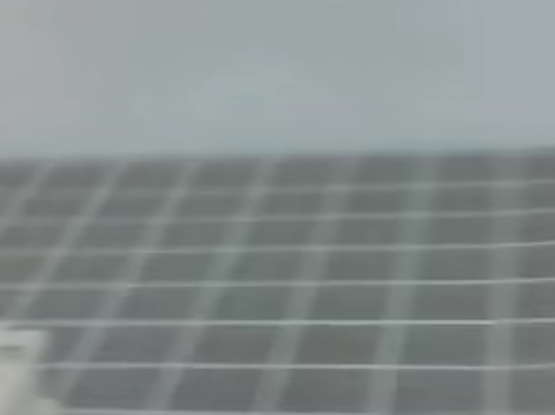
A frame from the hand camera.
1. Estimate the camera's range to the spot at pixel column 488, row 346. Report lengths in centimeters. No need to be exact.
It's about 54cm away.
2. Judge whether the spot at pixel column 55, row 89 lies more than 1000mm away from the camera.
No.
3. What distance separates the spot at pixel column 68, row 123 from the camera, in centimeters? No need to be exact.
The camera is 78cm from the spot at pixel column 68, row 123.
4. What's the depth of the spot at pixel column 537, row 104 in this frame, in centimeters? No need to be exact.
Around 72cm.
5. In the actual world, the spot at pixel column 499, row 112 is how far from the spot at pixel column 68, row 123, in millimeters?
They're about 256mm apart.
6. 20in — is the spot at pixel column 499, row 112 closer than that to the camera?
No.
